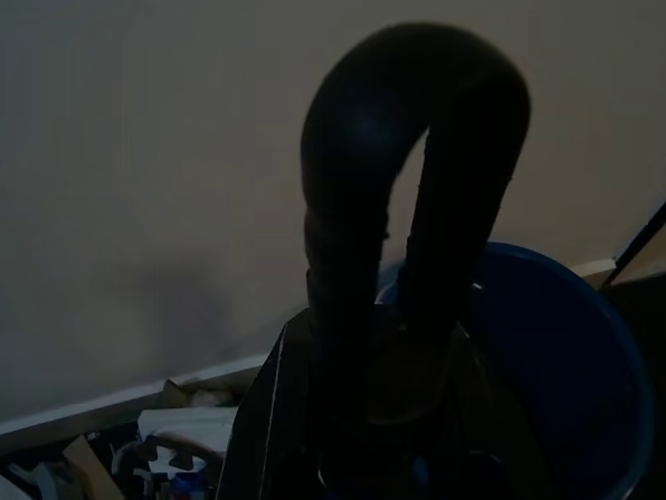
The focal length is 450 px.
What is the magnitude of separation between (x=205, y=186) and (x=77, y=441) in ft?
1.776

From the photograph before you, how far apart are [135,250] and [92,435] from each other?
1.427 ft

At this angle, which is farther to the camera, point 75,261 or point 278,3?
point 75,261

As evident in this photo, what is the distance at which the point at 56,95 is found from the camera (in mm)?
294

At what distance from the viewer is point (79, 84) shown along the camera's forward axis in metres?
0.292

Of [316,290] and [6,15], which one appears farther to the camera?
[6,15]

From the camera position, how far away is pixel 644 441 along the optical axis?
1.358 ft

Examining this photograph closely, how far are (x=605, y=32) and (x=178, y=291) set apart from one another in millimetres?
465

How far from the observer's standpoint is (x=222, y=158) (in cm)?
36.6

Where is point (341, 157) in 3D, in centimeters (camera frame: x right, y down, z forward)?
(0.1, -1.1, 5.3)

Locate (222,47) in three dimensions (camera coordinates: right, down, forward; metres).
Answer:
(-0.073, -0.134, 0.295)

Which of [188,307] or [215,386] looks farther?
[215,386]

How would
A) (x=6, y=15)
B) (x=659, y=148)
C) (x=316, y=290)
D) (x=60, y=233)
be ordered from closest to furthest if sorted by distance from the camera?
(x=316, y=290), (x=6, y=15), (x=60, y=233), (x=659, y=148)

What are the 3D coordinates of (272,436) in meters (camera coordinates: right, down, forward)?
(-0.009, 0.026, 0.065)

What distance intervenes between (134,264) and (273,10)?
27.9cm

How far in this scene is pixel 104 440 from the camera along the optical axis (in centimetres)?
69.4

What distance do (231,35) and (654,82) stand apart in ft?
1.265

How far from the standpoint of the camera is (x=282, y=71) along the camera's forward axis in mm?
318

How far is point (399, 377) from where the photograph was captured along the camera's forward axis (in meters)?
0.071

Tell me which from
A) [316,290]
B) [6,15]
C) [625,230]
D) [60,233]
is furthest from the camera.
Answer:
[625,230]

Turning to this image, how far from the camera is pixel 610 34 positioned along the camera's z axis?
0.363 meters

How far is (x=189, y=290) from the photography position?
498 mm

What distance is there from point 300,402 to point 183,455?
0.653 metres
